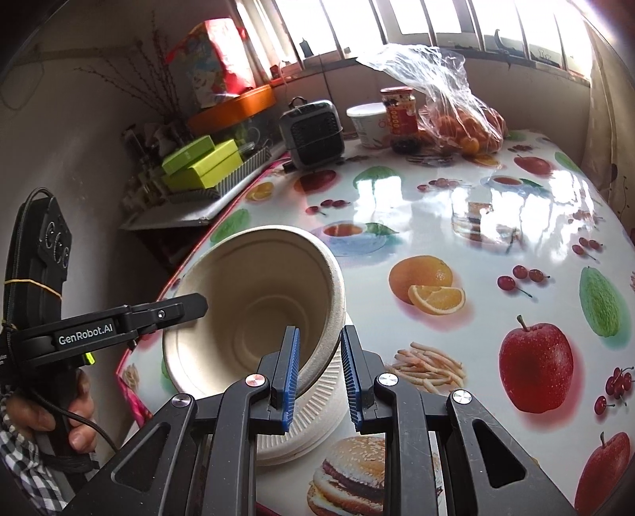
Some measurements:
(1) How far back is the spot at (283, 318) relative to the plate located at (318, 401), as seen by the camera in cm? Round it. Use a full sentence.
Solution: The depth of the spot at (283, 318) minus the depth of the plate located at (318, 401) comes out to 3 cm.
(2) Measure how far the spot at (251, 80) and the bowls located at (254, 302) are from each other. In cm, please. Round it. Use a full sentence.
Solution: The vector from the spot at (251, 80) to the bowls located at (254, 302) has a length of 80 cm.
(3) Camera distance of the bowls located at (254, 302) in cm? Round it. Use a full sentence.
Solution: Relative to the camera, the bowls located at (254, 302) sit at a depth of 19 cm.
